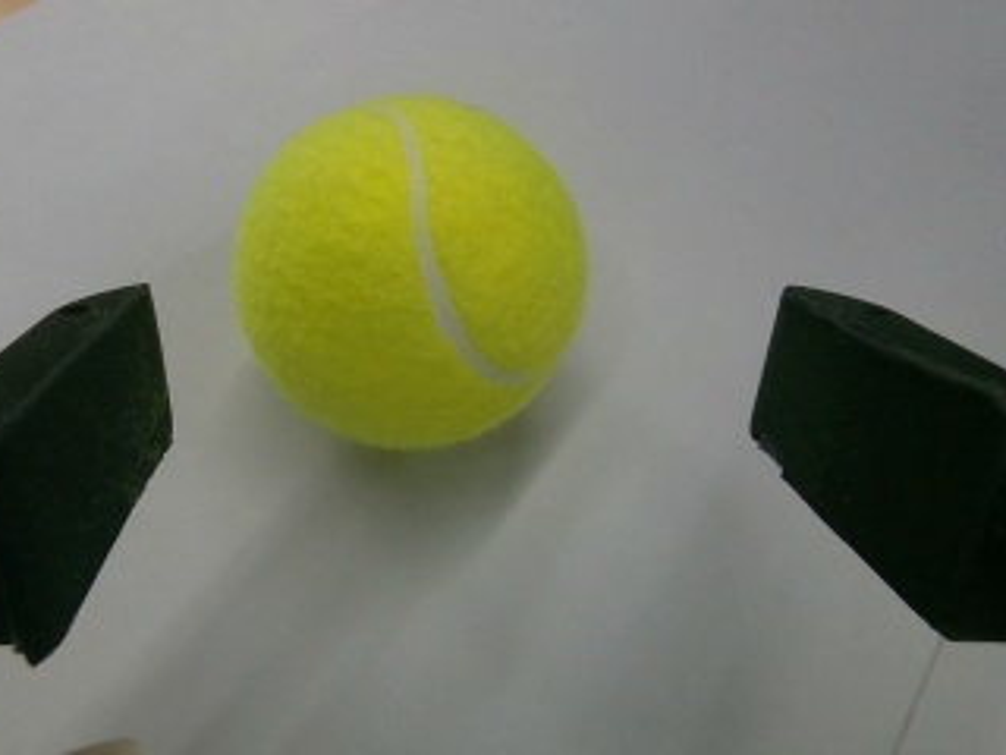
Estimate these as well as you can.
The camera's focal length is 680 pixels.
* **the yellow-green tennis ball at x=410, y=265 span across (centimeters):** 6.0
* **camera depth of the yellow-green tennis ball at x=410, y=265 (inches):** 4.0
